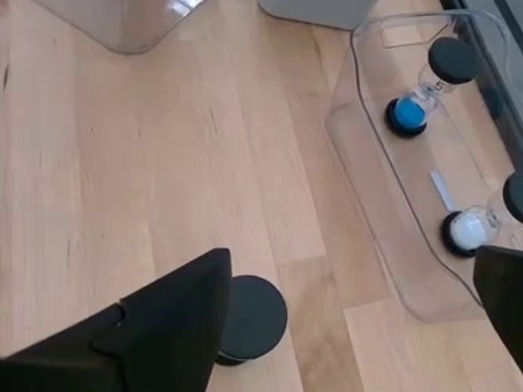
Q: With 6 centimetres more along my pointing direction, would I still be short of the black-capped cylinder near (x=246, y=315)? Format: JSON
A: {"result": true}
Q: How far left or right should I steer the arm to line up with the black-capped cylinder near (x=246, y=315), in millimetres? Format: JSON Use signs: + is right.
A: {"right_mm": -51}
